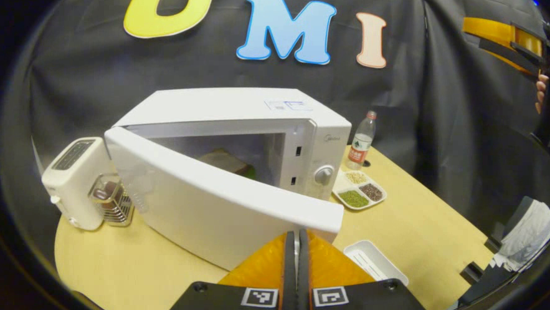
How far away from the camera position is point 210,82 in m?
0.61

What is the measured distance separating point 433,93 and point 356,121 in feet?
1.50

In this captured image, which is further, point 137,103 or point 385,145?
point 385,145

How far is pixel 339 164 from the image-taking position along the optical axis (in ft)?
1.38

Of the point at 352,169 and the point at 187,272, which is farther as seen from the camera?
the point at 352,169

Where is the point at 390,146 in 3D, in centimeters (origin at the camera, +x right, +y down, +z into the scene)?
(61.5, -4.6, 93.4)

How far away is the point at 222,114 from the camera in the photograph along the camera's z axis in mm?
336

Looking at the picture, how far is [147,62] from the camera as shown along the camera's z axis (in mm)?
470

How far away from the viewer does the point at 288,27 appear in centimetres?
58.9

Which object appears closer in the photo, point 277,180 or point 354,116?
point 277,180

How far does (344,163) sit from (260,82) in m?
0.46

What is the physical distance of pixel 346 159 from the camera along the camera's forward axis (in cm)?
70.8

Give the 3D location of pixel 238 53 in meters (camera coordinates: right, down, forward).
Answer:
(-0.135, -0.391, 0.595)

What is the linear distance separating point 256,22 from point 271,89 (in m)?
0.31

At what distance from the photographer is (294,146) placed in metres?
0.40

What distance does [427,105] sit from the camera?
0.77 m

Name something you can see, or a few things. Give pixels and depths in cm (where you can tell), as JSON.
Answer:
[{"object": "water bottle", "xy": [362, 140]}, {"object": "bench", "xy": [412, 227], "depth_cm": 42.8}, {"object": "toaster", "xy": [75, 181]}, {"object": "microwave oven", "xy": [243, 128], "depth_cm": 33.8}]

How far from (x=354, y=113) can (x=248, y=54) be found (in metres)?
0.53
